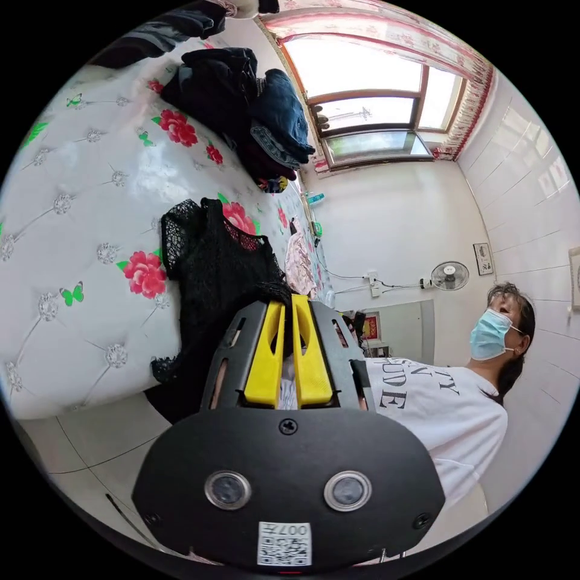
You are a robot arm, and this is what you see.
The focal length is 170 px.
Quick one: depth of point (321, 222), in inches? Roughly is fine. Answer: Maybe 85 in.
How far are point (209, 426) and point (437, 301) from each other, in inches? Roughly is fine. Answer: About 100 in apart.
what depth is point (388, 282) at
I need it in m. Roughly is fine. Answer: Its depth is about 1.93 m.
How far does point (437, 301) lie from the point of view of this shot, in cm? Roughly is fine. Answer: It's about 172 cm away.
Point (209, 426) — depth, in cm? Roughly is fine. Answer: The camera is 4 cm from point (209, 426).
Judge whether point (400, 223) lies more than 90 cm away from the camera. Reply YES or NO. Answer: YES
